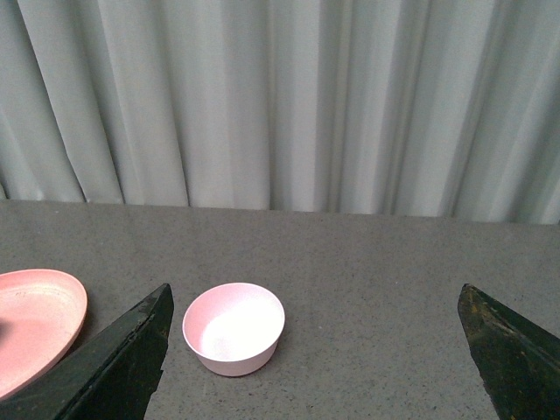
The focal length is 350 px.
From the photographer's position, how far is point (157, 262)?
59.0cm

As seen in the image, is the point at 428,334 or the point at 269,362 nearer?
the point at 269,362

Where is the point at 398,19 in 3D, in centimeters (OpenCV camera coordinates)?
(18.7, -30.9, 54.8)

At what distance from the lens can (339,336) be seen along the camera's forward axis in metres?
0.453

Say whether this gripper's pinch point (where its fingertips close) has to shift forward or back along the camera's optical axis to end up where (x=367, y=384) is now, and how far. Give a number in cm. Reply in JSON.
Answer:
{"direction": "forward", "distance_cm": 29.3}

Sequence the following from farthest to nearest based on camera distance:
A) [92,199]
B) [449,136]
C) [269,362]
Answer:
[92,199] → [449,136] → [269,362]

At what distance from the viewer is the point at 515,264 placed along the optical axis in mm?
582

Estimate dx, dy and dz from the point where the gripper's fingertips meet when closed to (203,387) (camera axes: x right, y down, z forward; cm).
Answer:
(-9.5, 17.4, 29.2)

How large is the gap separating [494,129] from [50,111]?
0.846m

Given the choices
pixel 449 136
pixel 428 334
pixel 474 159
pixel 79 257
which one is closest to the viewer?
pixel 428 334

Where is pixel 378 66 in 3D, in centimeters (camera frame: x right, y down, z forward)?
(16.8, -25.5, 59.7)

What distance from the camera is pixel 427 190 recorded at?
713 millimetres

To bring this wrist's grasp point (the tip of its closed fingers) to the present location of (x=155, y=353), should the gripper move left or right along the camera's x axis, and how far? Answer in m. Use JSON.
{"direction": "left", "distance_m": 0.040}

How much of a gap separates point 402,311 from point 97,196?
0.651m

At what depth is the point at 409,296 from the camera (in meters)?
0.517

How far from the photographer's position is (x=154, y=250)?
24.31 inches

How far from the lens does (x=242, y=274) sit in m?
0.563

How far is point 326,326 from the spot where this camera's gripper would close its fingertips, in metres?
0.394

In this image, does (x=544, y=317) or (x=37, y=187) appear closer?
(x=544, y=317)

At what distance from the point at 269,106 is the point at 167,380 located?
0.481 meters

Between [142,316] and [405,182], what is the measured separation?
72.2 centimetres

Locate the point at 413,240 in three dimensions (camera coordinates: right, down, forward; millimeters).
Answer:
(248, 48, 649)

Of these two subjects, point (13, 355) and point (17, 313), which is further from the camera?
point (17, 313)

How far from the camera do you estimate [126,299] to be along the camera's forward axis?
0.513 metres

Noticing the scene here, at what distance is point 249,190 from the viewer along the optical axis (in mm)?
727

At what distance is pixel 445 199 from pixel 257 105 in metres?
0.425

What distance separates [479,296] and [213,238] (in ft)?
1.931
